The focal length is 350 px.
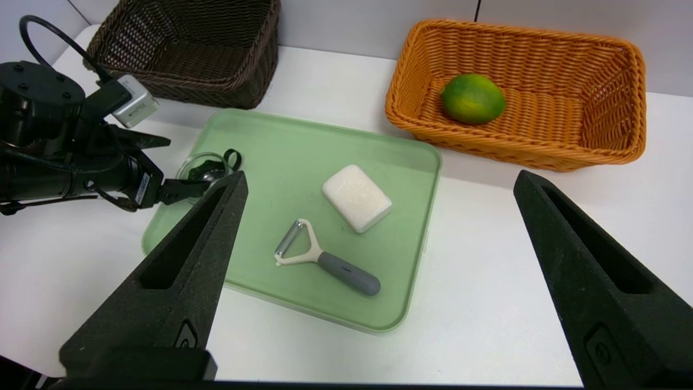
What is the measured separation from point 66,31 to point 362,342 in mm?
861

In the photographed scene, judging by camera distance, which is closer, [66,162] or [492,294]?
[66,162]

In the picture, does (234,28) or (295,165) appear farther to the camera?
(234,28)

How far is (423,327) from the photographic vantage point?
1.337ft

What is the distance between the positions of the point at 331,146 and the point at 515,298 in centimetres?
32.1

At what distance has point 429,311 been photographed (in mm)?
416

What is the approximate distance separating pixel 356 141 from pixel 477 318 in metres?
0.293

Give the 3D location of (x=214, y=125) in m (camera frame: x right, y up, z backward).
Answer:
(-0.224, 0.120, -0.584)

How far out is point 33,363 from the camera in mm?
448

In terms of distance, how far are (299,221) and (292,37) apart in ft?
1.156

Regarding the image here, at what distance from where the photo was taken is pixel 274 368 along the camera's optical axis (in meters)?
0.409

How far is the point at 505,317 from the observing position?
0.402 m

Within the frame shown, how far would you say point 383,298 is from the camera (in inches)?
16.80

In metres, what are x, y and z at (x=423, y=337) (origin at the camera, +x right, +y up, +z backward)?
(0.085, -0.162, -0.403)

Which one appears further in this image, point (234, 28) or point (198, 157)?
point (234, 28)

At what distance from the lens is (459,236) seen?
45.1 cm

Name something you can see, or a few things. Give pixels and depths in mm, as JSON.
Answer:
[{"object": "green tray", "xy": [270, 141], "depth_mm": 555}, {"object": "peeler", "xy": [325, 259], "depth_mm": 441}, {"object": "dark-green fruit", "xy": [471, 98], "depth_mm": 456}, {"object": "white soap-like block", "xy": [356, 198], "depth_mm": 463}]

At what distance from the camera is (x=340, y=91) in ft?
1.927
